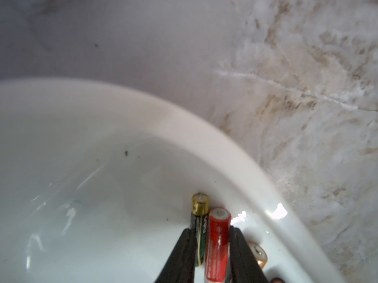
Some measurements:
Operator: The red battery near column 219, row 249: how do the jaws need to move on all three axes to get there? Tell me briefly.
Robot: 0.3 cm to the right, 0.4 cm down and 0.5 cm back.
